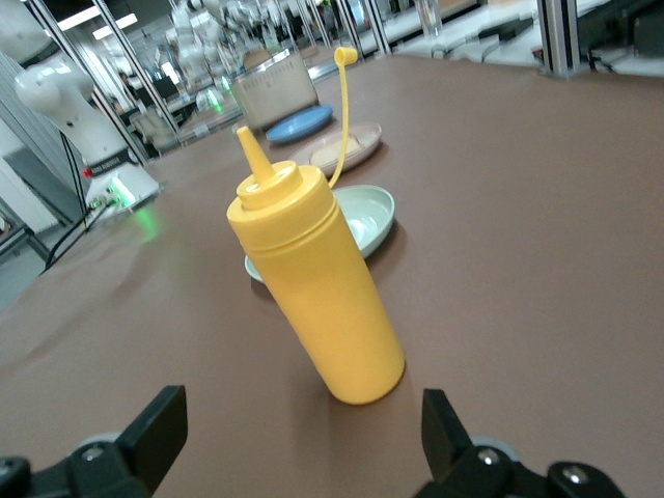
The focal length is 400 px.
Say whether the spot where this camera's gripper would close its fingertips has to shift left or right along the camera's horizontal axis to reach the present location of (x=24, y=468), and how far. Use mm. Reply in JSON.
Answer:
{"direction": "left", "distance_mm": 68}

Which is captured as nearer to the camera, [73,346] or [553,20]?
[73,346]

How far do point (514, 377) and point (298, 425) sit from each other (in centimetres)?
15.5

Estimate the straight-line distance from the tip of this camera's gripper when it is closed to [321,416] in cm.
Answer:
14.4

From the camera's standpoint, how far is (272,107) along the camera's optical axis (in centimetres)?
127.7

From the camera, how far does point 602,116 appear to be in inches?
19.63

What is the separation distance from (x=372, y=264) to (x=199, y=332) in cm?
21.1

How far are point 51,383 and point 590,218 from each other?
0.626 metres

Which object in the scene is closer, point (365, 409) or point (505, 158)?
point (365, 409)

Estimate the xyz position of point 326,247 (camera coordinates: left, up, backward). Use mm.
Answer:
(5, 2, -226)

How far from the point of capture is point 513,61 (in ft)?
2.823

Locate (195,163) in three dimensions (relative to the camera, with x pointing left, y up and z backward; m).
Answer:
(0.458, 0.288, -1.320)

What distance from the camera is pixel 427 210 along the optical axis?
0.478 meters

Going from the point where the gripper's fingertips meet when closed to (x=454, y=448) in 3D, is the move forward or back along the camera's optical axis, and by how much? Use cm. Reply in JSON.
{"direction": "back", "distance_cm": 5.1}

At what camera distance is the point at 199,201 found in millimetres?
913

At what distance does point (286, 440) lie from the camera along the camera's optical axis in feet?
0.944

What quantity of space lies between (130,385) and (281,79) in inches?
42.02

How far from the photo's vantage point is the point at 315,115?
1.077m

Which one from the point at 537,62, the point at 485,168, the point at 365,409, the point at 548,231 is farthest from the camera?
the point at 537,62

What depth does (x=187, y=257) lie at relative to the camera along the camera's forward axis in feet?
2.170

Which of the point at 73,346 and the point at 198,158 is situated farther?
the point at 198,158

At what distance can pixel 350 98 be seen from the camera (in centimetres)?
121.5

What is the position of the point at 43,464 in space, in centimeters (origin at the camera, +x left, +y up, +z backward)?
(27.3, -20.0, -37.3)

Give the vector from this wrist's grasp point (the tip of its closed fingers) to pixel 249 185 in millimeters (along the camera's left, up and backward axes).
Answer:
(36, 96, -56)

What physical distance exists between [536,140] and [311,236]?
426 mm

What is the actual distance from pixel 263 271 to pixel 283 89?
3.788 feet

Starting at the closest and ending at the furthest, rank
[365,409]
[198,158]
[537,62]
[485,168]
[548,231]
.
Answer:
[365,409] < [548,231] < [485,168] < [537,62] < [198,158]
